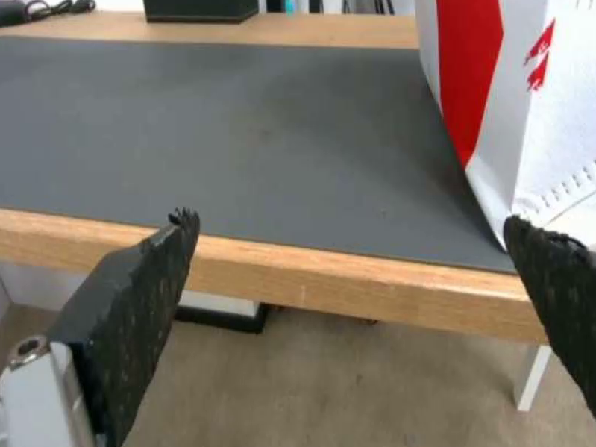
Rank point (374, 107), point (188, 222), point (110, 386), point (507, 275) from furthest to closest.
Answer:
point (374, 107)
point (507, 275)
point (188, 222)
point (110, 386)

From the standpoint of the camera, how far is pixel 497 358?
1.117 meters

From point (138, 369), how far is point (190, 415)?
108.4cm

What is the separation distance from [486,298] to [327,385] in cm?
94.1

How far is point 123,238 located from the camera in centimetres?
25.6

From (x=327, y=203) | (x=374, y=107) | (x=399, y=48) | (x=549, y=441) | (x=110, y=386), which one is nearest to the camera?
(x=110, y=386)

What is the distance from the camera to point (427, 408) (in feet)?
3.351

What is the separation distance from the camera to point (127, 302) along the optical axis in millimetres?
87

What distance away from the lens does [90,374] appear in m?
0.075

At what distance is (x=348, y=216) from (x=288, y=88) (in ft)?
0.725

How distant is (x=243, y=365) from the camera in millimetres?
1162

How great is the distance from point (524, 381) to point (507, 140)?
100.5 cm

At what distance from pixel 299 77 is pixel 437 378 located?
89.7 cm

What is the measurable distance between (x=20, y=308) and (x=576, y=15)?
1764 millimetres

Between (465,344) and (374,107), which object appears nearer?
(374,107)

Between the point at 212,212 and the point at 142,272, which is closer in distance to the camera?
the point at 142,272

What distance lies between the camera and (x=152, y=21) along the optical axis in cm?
75.1

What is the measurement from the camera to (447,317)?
225 millimetres

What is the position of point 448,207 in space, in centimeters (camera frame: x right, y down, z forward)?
(10.9, -0.9, 25.7)

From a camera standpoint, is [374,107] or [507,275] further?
[374,107]

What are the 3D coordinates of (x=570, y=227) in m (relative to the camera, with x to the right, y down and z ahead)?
(0.157, 0.002, 0.199)

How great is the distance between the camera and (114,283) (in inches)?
3.43

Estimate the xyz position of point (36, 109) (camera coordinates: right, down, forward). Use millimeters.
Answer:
(-290, -95, 420)
